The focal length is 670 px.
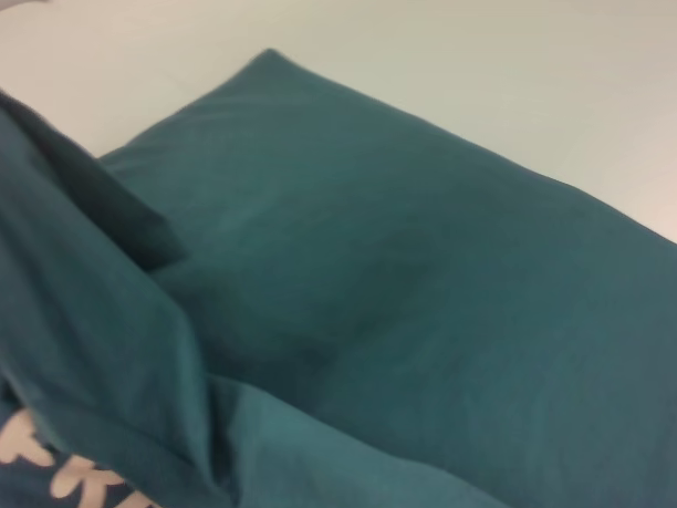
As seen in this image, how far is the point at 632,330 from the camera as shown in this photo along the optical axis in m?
0.421

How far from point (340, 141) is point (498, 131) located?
13.3 cm

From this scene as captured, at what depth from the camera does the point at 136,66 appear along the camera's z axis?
0.655 meters

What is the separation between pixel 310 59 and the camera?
65.1 cm

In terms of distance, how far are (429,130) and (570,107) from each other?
4.92 inches

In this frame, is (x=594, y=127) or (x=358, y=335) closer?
(x=358, y=335)

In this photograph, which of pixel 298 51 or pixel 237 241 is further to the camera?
pixel 298 51

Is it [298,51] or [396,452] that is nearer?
[396,452]

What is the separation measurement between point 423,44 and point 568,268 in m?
0.305

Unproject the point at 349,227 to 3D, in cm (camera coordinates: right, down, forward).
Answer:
(0.8, -2.0, 49.1)

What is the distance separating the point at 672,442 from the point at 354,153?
1.019ft

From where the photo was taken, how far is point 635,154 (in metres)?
0.536

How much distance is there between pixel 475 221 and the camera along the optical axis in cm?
49.1

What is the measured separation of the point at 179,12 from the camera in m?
0.728

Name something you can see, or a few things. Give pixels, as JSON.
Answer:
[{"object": "lettering", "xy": [35, 453]}]

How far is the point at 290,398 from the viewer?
39.1cm

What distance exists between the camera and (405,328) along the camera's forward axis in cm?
42.6

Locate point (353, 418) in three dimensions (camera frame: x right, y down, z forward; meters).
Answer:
(0.009, 0.094, 0.382)
